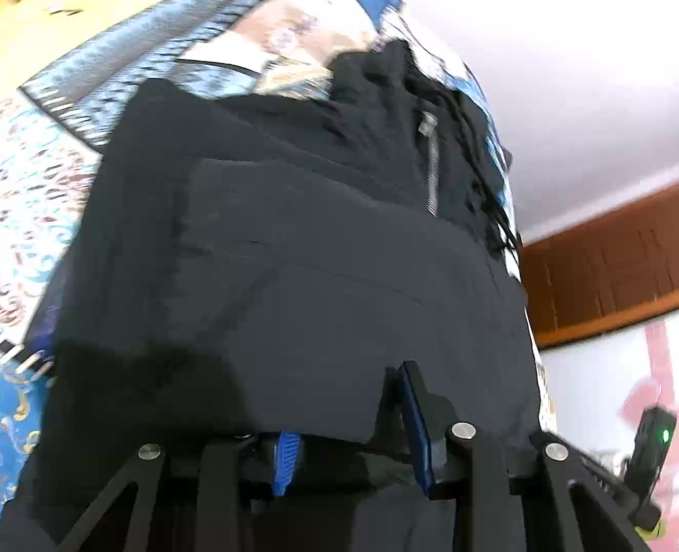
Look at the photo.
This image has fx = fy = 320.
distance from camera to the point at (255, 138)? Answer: 18.8 cm
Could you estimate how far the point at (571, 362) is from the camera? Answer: 100.7 cm
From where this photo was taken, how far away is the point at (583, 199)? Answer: 158.5 cm
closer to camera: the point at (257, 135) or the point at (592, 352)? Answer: The point at (257, 135)
